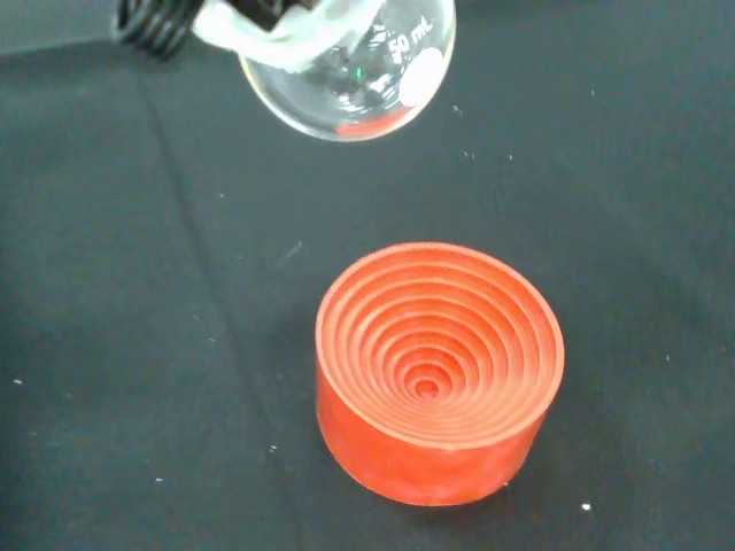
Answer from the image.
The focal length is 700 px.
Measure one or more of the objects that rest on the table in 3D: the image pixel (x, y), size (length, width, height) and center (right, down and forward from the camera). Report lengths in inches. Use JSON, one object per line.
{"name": "red round flask stand", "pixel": [439, 366], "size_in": [3.6, 3.5, 1.9], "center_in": [1.0, 1.6, 11.1]}

